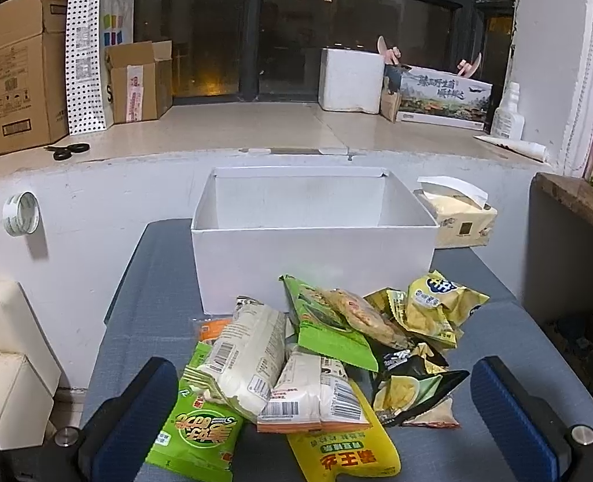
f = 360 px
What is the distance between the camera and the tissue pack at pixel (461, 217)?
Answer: Close to 553 millimetres.
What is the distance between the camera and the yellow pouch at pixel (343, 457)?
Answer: Close to 247 millimetres.
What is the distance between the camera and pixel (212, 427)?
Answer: Close to 261 millimetres.
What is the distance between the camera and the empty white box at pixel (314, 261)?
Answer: Close to 404 millimetres.
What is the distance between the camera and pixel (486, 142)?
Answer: Close to 825 millimetres.
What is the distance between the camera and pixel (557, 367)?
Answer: Close to 346 millimetres.
